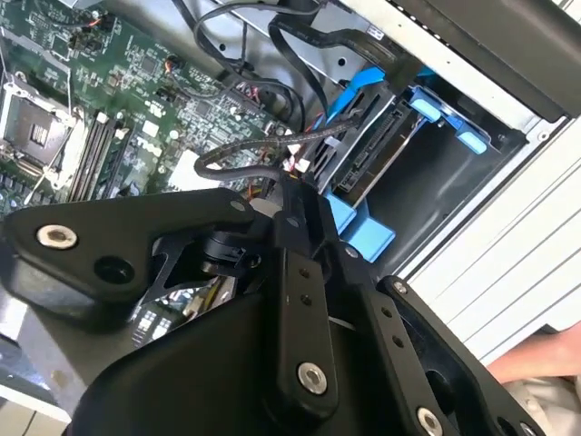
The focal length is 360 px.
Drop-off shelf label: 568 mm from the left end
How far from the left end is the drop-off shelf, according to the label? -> The label puts the drop-off shelf 568 mm from the left end.
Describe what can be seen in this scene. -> A black gripper with metal screws reaches over an opened computer case. Inside the case are a green circuit board, dark cables and some bright blue plastic parts. Part of a person's arm shows at the right edge, near a white surface with lines across it.
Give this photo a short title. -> Gripper over an open computer
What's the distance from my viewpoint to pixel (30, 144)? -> 36.6 centimeters
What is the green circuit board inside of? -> The green circuit board is inside an open computer case.
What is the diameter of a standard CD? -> 120 mm, or 12 cm
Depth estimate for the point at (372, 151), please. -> 20.7 centimeters
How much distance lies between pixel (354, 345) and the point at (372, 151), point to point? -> 14.0 centimeters
